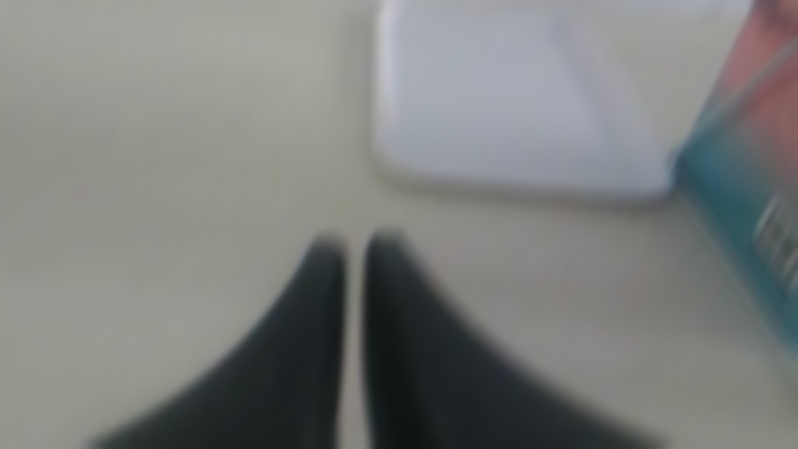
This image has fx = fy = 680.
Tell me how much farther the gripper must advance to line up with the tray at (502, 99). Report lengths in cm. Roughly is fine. 39 cm
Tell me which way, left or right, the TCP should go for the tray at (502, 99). Right
